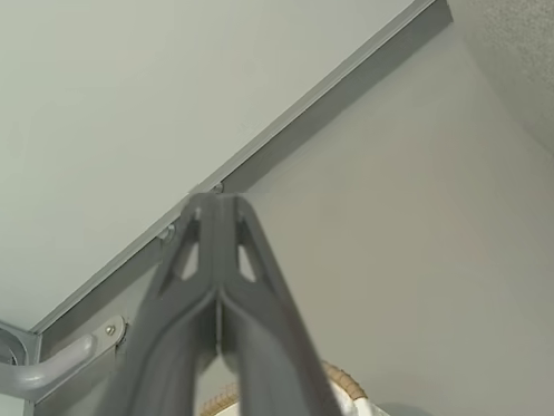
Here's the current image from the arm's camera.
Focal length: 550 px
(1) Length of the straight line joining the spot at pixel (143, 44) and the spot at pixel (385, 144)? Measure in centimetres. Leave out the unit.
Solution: 32.5
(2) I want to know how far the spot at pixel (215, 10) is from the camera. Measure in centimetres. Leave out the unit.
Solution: 61.9
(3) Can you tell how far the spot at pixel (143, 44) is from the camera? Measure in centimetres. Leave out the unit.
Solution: 62.3
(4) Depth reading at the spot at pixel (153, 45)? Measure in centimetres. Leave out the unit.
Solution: 62.7
